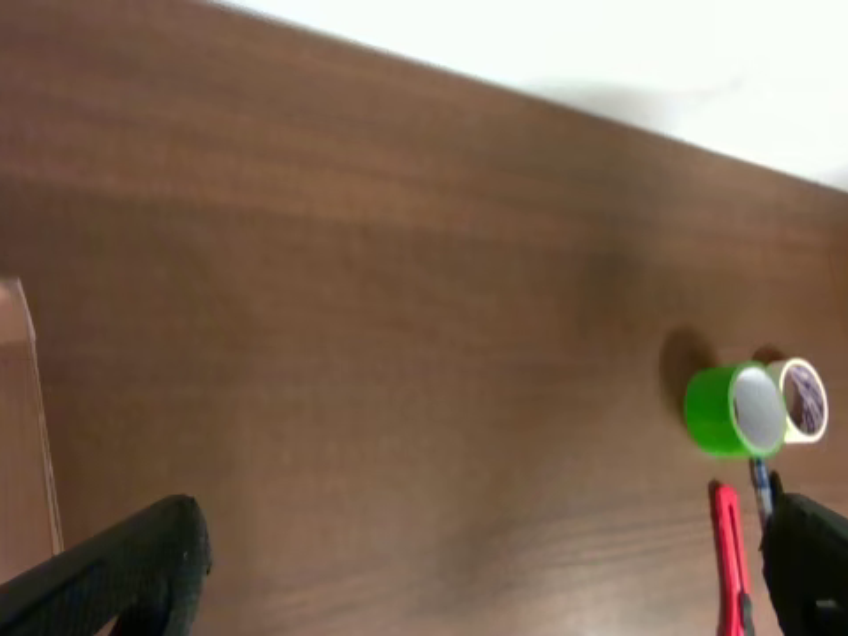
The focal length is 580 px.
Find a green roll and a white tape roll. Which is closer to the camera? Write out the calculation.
Green roll: at (734, 400), depth ≈ 56.1 cm
White tape roll: at (794, 371), depth ≈ 65.6 cm
Depths: 56.1 < 65.6
Closer to the camera: green roll
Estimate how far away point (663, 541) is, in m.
0.505
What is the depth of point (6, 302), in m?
0.296
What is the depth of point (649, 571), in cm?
48.9
